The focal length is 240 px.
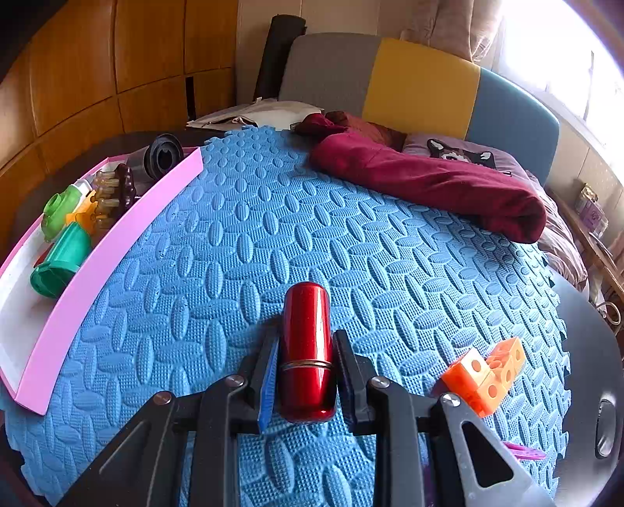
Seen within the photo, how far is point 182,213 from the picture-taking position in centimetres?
19.7

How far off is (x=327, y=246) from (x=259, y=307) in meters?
0.072

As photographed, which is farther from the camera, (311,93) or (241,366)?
(311,93)

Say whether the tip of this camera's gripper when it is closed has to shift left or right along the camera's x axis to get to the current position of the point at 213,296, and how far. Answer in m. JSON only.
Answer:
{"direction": "left", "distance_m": 0.060}

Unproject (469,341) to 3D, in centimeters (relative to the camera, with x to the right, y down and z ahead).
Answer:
(11.5, 4.9, 13.6)

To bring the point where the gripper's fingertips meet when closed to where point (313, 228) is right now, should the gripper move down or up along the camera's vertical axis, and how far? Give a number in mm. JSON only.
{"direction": "up", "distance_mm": 73}

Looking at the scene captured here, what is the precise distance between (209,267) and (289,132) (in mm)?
320

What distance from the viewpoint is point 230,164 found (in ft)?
0.880

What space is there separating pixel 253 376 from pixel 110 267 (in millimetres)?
147

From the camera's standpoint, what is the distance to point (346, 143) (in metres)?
0.247

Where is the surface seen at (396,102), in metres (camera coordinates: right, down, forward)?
(0.313, -0.589, 0.637)

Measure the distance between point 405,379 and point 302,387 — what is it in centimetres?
6.6

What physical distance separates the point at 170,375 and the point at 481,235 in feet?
1.051

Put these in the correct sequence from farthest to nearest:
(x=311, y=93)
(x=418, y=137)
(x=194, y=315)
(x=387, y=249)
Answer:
1. (x=311, y=93)
2. (x=418, y=137)
3. (x=387, y=249)
4. (x=194, y=315)

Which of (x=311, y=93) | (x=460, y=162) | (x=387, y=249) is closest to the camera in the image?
(x=387, y=249)

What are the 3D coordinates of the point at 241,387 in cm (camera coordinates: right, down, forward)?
(-2.3, 4.1, 7.6)

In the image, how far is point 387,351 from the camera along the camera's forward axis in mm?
130

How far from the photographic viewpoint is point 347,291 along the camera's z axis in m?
0.157

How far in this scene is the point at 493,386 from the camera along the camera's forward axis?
93 mm

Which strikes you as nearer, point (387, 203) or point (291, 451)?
point (291, 451)

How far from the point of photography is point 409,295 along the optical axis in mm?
159

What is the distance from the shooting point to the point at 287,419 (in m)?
0.091

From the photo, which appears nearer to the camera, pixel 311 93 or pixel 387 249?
pixel 387 249

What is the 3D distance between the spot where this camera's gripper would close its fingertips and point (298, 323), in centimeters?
2.2

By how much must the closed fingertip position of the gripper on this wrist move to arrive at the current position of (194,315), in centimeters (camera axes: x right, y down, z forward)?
(-7.0, -1.0, 0.4)

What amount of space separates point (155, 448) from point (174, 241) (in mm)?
162

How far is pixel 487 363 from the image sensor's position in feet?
0.373
